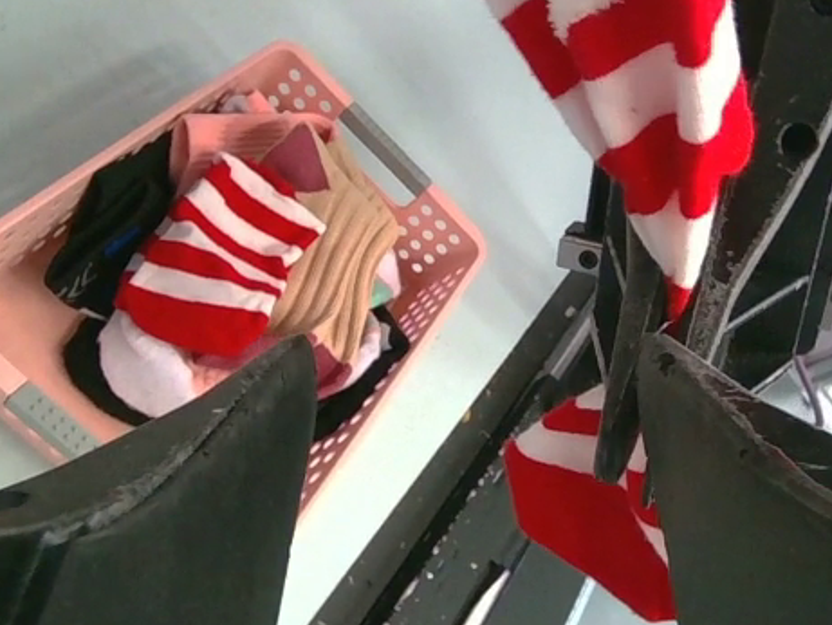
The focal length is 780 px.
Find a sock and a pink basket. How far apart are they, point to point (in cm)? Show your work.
Sock: at (206, 282), depth ≈ 41.4 cm
Pink basket: at (42, 403), depth ≈ 34.3 cm
Offset across the image ≈ 7.1 cm
Depth offset = 41.4 − 34.3 = 7.1 cm
Total distance = √(offset across the image² + depth offset²) = √(7.1² + 7.1²) = 10.0 cm
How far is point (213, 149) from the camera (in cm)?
46.4
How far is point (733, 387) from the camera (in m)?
0.112
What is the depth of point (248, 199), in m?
0.449
